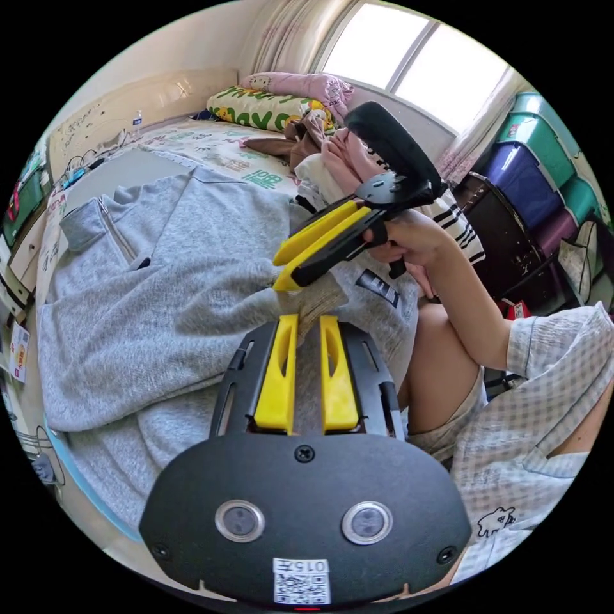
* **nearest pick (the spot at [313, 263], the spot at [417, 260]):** the spot at [313, 263]
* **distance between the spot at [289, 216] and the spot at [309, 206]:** 8.7 cm
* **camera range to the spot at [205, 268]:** 20.8 cm
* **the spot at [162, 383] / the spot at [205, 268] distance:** 14.9 cm
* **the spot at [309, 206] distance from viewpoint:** 35.3 cm
